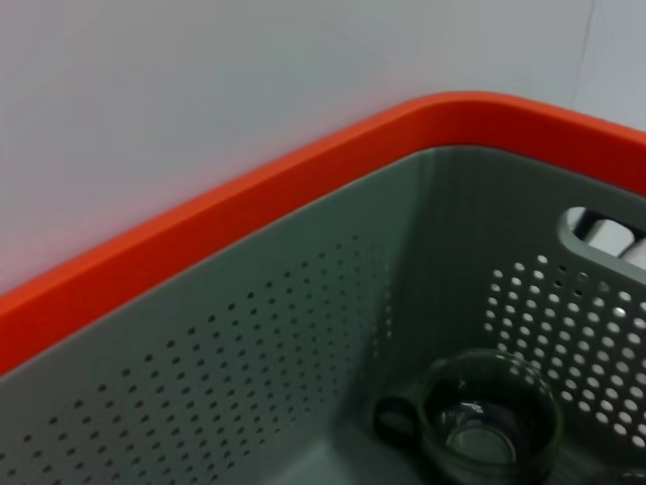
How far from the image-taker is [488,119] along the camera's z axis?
0.29 m

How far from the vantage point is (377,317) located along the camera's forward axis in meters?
0.35

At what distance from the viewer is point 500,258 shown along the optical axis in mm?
327

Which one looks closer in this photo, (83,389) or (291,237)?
(83,389)

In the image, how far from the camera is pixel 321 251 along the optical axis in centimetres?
29.1

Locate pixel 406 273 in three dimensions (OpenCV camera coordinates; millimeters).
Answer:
(50, 15, 343)

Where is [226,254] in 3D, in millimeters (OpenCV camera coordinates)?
(-37, 3, 253)

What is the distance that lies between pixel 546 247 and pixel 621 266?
0.112 feet

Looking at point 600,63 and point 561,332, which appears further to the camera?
point 600,63

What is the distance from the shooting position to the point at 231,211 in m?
0.25

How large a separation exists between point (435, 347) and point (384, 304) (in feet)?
0.18

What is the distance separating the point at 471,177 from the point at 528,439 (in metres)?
0.15

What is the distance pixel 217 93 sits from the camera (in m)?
0.23

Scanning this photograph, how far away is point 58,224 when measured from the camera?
214 millimetres

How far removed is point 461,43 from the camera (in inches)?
12.31

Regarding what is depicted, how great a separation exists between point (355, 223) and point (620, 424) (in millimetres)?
177

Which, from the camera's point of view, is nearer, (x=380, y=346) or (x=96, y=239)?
(x=96, y=239)

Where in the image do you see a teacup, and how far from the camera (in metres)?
(490, 425), 0.364 metres
